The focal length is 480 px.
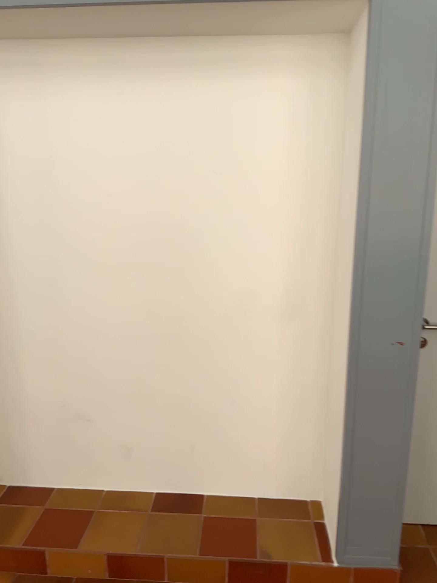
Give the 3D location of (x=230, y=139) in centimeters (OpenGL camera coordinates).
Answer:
(5, 60, -199)

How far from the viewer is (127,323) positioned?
2189mm

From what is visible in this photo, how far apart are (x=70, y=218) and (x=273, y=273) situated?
91cm

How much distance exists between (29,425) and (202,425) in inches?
33.1

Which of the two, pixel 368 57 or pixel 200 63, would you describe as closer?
pixel 368 57

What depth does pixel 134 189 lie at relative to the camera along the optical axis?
205cm

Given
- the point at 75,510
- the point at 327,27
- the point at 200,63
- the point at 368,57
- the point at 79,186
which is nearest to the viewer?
the point at 368,57

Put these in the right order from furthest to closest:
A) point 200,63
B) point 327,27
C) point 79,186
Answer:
point 79,186, point 200,63, point 327,27

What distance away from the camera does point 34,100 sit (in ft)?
6.56

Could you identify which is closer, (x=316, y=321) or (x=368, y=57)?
(x=368, y=57)

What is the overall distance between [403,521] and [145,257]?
69.0 inches

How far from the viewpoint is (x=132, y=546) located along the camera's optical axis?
2.01 meters

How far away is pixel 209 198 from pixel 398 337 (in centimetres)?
93

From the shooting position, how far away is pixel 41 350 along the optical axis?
2.24 metres

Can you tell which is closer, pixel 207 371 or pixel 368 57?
pixel 368 57

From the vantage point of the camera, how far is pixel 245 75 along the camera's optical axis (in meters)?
1.93

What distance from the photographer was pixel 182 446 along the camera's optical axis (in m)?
2.31

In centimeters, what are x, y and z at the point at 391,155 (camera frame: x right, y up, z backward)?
(57, 43, -158)

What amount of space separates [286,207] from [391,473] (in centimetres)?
113

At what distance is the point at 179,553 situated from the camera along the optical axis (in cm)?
196

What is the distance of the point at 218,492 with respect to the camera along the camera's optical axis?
92.5 inches

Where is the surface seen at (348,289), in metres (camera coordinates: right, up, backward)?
(0.48, -0.02, -1.78)

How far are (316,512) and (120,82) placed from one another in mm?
2040
